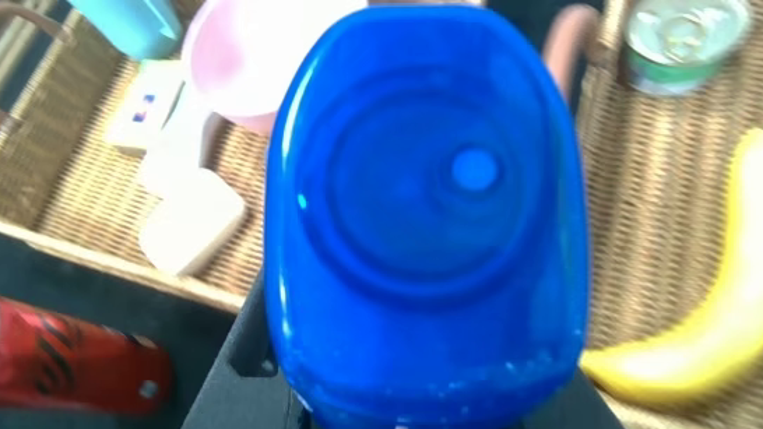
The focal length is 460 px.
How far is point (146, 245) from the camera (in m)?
0.368
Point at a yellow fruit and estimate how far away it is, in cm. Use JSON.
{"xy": [663, 371], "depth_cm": 23.2}
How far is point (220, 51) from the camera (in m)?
0.366
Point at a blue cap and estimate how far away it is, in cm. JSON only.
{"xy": [426, 271], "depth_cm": 6.1}
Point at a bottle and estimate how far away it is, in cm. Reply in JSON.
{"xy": [139, 23], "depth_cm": 43.0}
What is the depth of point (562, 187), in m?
0.063
